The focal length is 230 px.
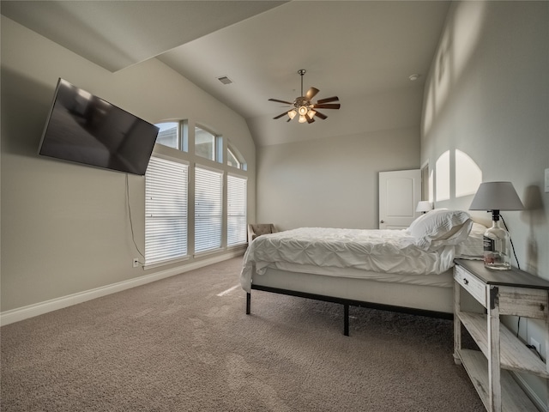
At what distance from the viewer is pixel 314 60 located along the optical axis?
3.71 metres

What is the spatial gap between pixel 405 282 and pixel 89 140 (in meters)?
3.65

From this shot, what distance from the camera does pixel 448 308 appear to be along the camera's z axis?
1896 millimetres

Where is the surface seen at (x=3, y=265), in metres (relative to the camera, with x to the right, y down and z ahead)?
(-2.67, 0.59, 2.31)

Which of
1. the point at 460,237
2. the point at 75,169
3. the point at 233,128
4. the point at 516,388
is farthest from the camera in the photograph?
the point at 233,128

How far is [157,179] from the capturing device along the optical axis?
3.88 m

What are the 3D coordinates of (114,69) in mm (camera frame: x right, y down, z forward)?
(-2173, -1846, 3184)

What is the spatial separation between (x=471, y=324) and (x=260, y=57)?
13.3 feet

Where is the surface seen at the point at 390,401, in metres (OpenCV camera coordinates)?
(0.69, 1.16, 1.40)

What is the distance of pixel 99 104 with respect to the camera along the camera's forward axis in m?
2.73

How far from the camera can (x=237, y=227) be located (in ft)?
19.6

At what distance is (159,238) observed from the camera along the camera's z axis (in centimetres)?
391

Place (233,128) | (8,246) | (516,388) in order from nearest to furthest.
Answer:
(516,388)
(8,246)
(233,128)

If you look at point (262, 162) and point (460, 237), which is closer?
point (460, 237)

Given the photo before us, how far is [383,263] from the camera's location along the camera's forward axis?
6.73ft

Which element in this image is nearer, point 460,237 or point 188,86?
point 460,237

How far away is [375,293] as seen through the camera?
2129mm

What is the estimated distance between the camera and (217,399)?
141cm

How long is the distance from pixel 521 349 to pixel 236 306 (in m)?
2.38

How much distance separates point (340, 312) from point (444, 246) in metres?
1.31

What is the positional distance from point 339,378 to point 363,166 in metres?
4.83

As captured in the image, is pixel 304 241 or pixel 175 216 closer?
pixel 304 241

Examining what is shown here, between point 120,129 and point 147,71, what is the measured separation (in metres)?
1.27
